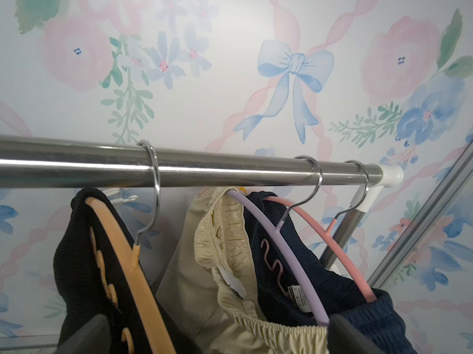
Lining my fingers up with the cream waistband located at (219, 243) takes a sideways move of 0.5 centimeters left.
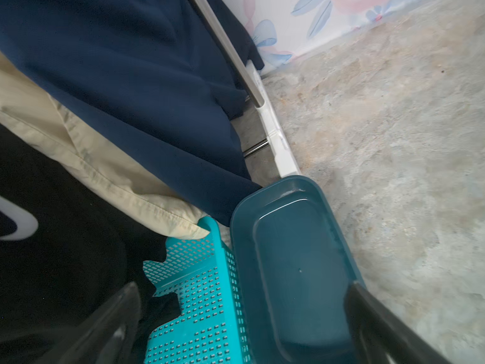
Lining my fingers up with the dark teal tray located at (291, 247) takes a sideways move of 7.4 centimeters right.
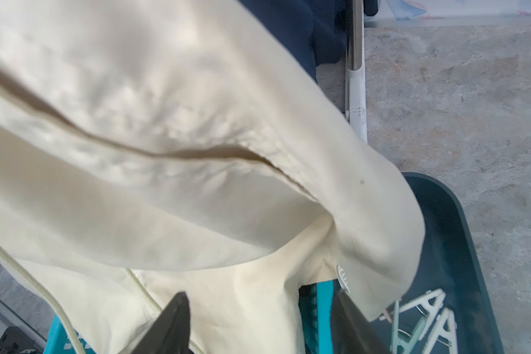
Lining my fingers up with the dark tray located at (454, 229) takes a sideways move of 21.9 centimeters right.
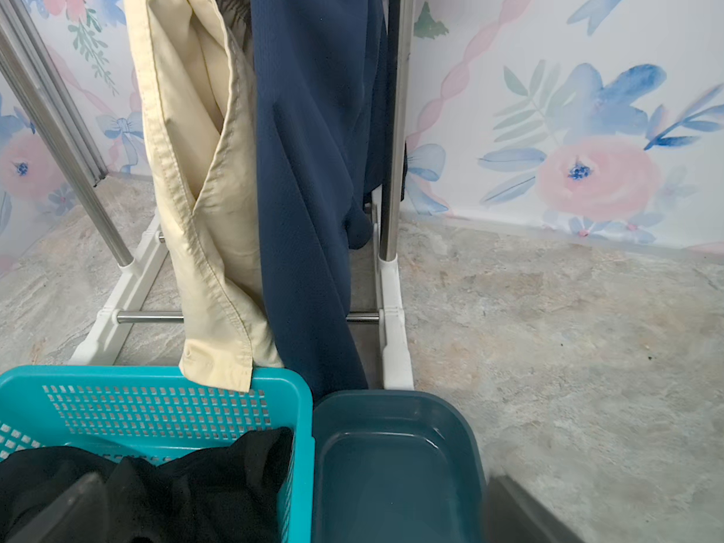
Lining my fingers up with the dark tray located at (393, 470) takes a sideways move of 9.1 centimeters right.
